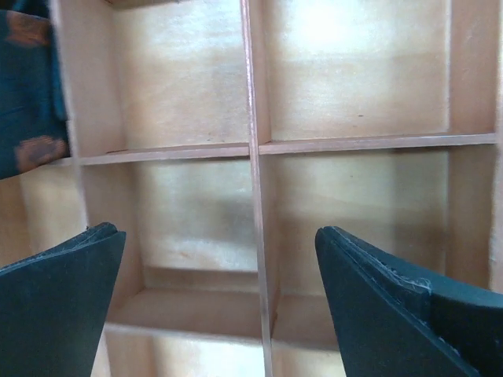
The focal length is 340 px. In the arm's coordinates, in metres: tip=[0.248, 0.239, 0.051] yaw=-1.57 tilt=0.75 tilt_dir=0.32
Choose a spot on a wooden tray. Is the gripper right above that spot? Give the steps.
Wooden tray: pixel (279, 118)
Spot straight below the gripper: (240, 208)
Offset right in the image ≈ 0.020 m
Offset up in the image ≈ 0.050 m
Image right, in the arm's axes = (cos(yaw), sin(yaw)) = (cos(-1.57), sin(-1.57)) = (0.001, -1.000)
Image up, in the arm's axes = (-sin(yaw), cos(yaw)) = (1.000, 0.001)
Move = offset right × image right + offset up × image up = 0.020 × (0.001, -1.000) + 0.050 × (1.000, 0.001) = (0.050, -0.020) m
New position = tip + move = (0.248, 0.239) + (0.050, -0.020) = (0.298, 0.219) m
Distance to move = √(0.050² + (-0.020)²) = 0.054 m
Lined up (within 0.02 m)? 0.054 ≥ 0.02, so no
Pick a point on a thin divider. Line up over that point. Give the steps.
Thin divider: pixel (255, 90)
Spot straight below the gripper: (240, 208)
Offset right in the image ≈ 0.016 m
Offset up in the image ≈ 0.059 m
Image right, in the arm's axes = (cos(yaw), sin(yaw)) = (cos(-1.57), sin(-1.57)) = (0.001, -1.000)
Image up, in the arm's axes = (-sin(yaw), cos(yaw)) = (1.000, 0.001)
Move = offset right × image right + offset up × image up = 0.016 × (0.001, -1.000) + 0.059 × (1.000, 0.001) = (0.059, -0.016) m
New position = tip + move = (0.248, 0.239) + (0.059, -0.016) = (0.307, 0.223) m
Distance to move = √(0.059² + (-0.016)²) = 0.061 m
Lined up before the move (within 0.02 m)? 0.061 ≥ 0.02, so no
